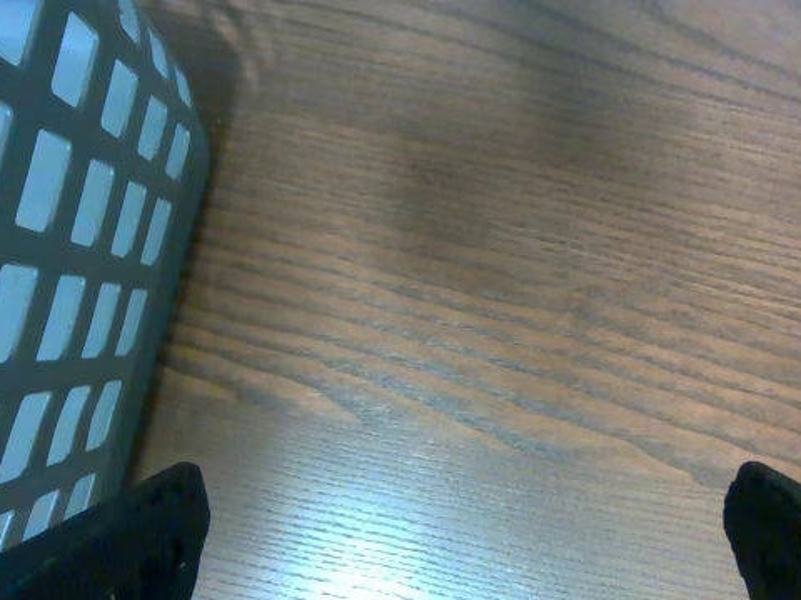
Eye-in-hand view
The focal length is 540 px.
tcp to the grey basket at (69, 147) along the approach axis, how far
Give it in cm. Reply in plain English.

In the pointing direction, the distance still to close between the jaws and the grey basket is 8.2 centimeters.

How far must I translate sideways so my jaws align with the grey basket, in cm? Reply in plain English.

To be in line with the grey basket, the fingertips should slide 10.9 centimeters to the left.

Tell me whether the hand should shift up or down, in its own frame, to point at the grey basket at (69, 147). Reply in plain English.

In the gripper's own frame, pointing straight at the grey basket at (69, 147) requires the gripper to move up.

